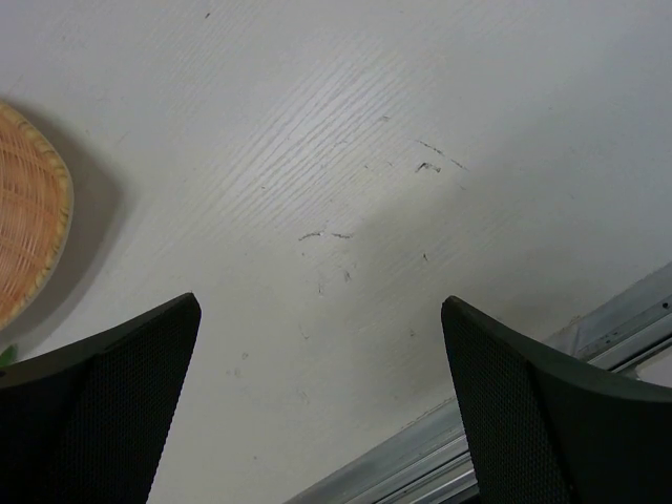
Tell me the distance between the spot at pixel (623, 382) and the spot at pixel (63, 261). Use cm. Roughly is fine. Spell it out.

Thirty-seven centimetres

Distance, the spot at pixel (119, 420) to the spot at pixel (226, 95), in cm? Roughly is fine. Spell it out.

Twenty-three centimetres

Depth reading at the spot at pixel (623, 382), in cm? Roughly is fine. Spell it out.

Seven centimetres

From the camera's viewpoint, is the spot at pixel (524, 59) closer in than the spot at pixel (119, 420)? Write 1 for yes and 0 for no.

0

